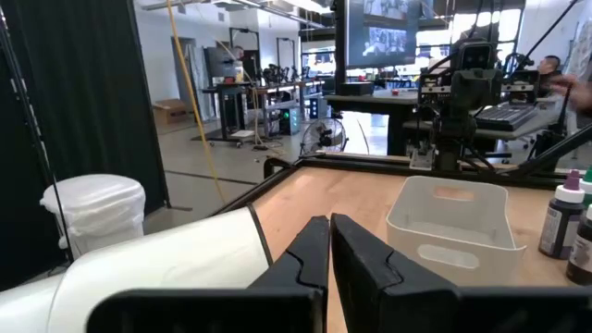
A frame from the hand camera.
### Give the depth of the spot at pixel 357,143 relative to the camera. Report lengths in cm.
353.0 centimeters

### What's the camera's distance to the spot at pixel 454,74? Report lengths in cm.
50.1 centimeters

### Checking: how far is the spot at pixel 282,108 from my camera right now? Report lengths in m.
4.561 meters

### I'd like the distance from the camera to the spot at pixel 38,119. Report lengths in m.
1.570 meters

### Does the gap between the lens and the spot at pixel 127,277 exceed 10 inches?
no

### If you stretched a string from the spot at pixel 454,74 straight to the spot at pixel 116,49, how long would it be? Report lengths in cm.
218.5 centimeters

